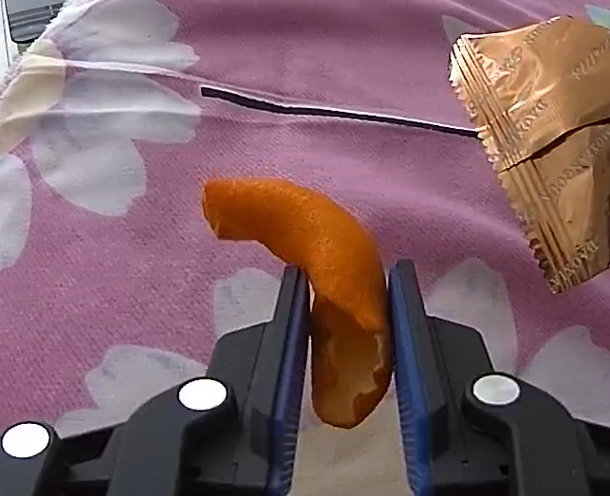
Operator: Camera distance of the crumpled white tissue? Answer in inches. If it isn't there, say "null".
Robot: null
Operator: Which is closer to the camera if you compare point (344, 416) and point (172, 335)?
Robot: Point (344, 416).
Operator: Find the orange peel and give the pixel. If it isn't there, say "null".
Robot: (328, 267)
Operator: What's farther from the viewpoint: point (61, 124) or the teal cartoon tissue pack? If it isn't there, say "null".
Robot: null
